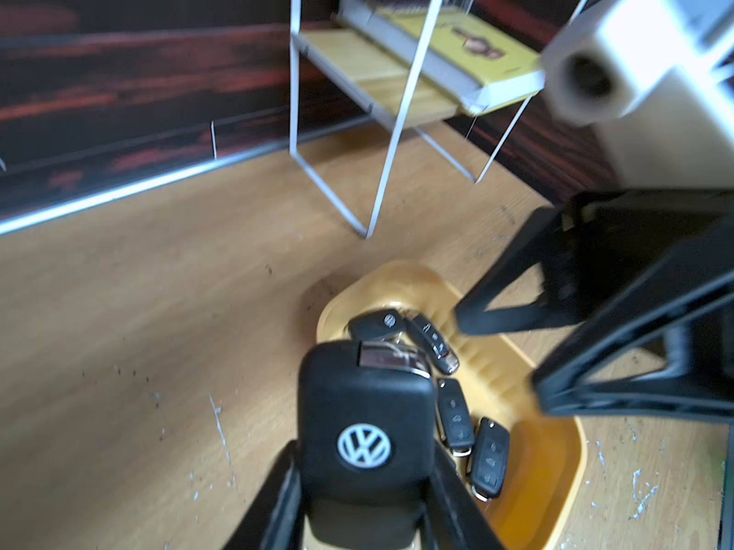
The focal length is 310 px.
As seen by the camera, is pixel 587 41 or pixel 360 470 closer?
pixel 360 470

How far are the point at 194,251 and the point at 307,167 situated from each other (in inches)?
8.78

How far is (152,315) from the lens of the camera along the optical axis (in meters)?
0.309

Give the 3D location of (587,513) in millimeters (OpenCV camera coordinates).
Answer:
(218, 222, 310)

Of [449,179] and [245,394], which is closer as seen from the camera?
[245,394]

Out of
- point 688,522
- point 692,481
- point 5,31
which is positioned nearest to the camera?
point 5,31

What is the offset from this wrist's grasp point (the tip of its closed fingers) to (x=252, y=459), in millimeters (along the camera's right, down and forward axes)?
(-96, 97, 165)

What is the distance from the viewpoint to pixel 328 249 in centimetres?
41.7

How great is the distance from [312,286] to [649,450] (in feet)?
1.426

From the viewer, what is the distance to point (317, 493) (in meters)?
0.075

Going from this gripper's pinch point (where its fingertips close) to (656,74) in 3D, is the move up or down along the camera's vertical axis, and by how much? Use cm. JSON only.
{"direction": "up", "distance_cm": 11.1}

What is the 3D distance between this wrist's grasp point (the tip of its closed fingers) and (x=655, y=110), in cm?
14.8

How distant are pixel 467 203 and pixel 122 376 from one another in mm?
536

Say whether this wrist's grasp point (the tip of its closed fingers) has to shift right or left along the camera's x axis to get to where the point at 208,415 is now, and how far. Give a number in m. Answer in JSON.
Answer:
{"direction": "left", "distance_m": 0.140}

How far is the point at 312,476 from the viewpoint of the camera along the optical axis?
74 millimetres

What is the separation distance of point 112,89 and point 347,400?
43.2 cm

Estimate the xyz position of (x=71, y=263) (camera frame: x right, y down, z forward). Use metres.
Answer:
(-0.319, -0.011, 0.320)

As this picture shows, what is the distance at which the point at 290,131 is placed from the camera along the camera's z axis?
1.614 ft

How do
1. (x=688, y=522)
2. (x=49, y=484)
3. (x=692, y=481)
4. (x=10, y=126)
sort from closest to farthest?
(x=49, y=484) → (x=10, y=126) → (x=688, y=522) → (x=692, y=481)

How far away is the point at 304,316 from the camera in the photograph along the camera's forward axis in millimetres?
351

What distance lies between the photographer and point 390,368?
71 mm

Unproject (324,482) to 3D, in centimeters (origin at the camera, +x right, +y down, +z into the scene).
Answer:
(-1.0, 4.7, 7.3)

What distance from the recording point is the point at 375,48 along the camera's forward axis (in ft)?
1.314

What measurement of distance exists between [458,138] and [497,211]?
8.59 inches

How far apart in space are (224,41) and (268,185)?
16.9 centimetres

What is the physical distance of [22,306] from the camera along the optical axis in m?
0.284

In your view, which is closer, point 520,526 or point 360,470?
point 360,470
